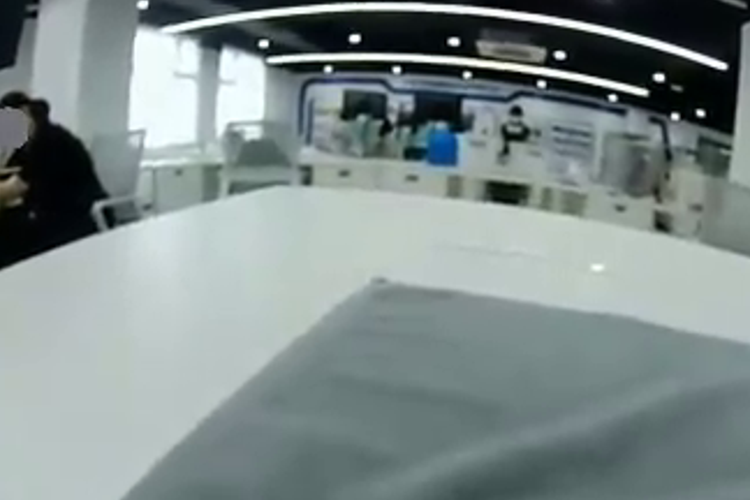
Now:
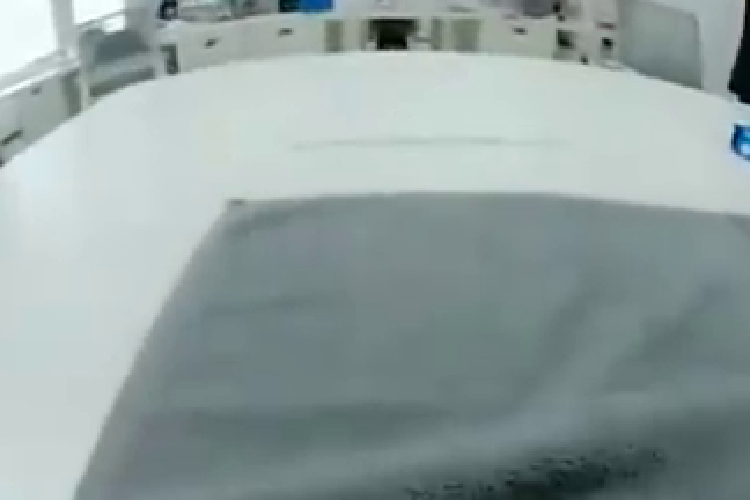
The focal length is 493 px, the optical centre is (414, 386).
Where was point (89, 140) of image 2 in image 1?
[264, 211]
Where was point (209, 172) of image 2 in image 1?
[378, 247]
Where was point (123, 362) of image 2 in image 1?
[335, 307]
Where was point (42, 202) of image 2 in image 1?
[238, 235]
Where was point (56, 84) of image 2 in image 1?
[198, 171]
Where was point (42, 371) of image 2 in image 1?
[271, 301]
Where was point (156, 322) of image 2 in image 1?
[356, 298]
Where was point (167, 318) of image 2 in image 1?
[364, 297]
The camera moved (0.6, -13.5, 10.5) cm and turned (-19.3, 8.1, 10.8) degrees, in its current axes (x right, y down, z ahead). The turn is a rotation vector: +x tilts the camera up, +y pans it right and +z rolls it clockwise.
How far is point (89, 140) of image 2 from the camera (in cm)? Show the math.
In image 1: (264, 211)
Lens distortion: too large to triangulate
Estimated depth ≈ 47.1 cm
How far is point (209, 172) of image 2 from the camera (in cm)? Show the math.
In image 1: (378, 247)
Lens distortion: too large to triangulate
Estimated depth ≈ 33.2 cm
